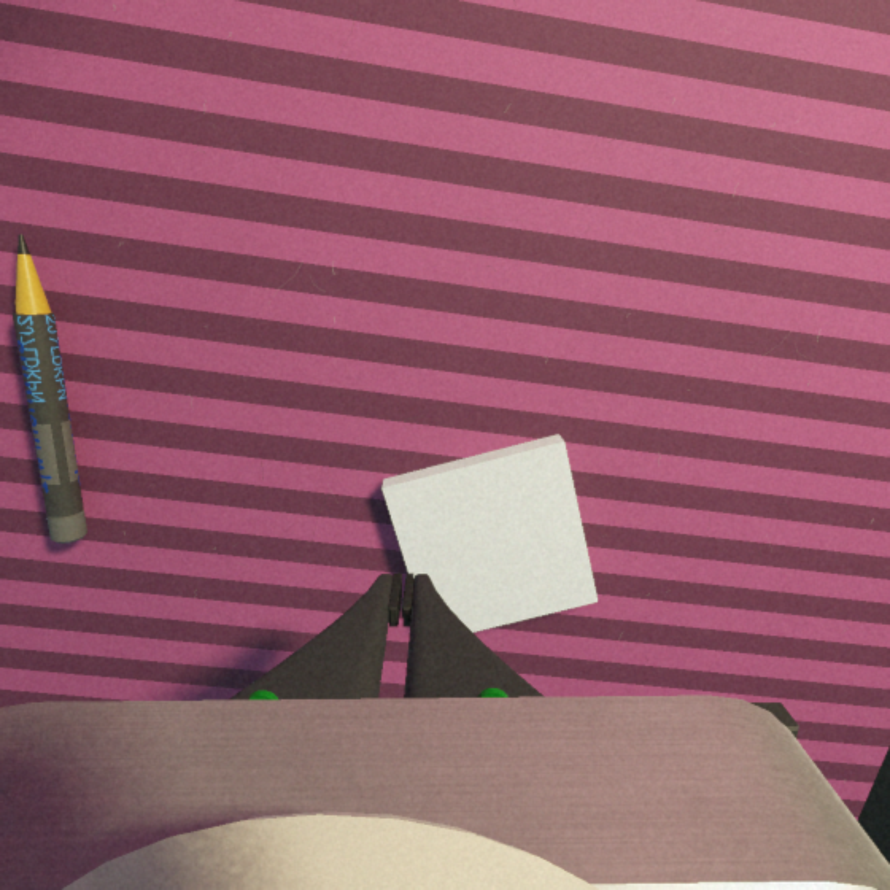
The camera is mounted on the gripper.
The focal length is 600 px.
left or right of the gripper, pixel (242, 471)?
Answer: left
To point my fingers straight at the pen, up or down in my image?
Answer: up
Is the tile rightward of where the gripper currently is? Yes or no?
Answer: Yes.
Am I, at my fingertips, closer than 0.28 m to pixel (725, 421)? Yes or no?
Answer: Yes.
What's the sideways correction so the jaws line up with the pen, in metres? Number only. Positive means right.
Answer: -0.114
